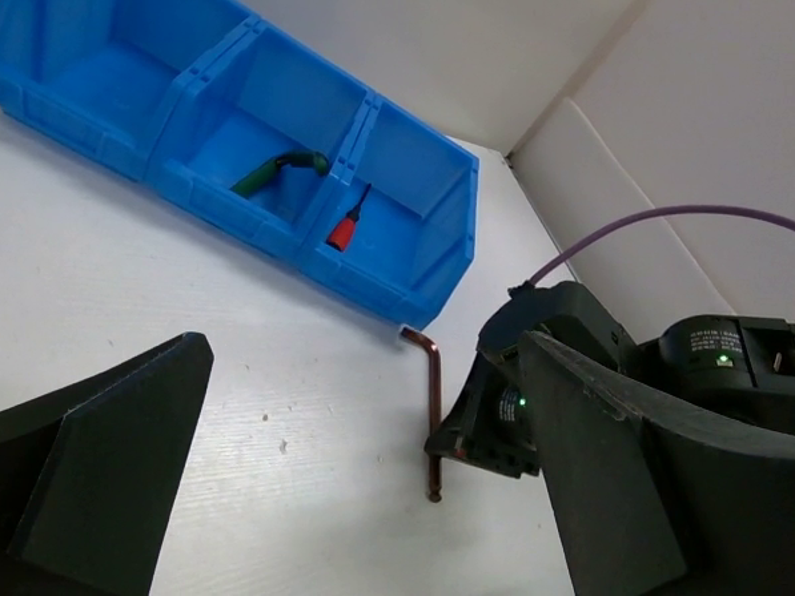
Prompt: Which way, and how far, should the hand shift sideways to be centered on the brown L-shaped hex key located at <434, 362>, in centimeters? A rough figure will do. Use a full sentence.
Response: In the left-right direction, the brown L-shaped hex key located at <434, 362> is displaced from the claw by 6 cm to the right.

Prompt: how far do the fingers have to go forward to get to the brown L-shaped hex key located at <434, 362>
I need it in centimeters. A rough figure will do. Use a full sentence.
Response: The gripper's remaining advance to be level with the brown L-shaped hex key located at <434, 362> is 20 cm.

Prompt: Which way must you shift to be aligned with the red-handled screwdriver: left or right? Tell me briefly.
Response: Measured against the claw, the red-handled screwdriver lies left.

Prompt: Along the gripper's forward direction, how far do the fingertips have left to the red-handled screwdriver, in centimeters? A rough figure will do. Use a full sentence.
Response: Measured along the approach axis, the fingertips are short of the red-handled screwdriver by 32 cm.

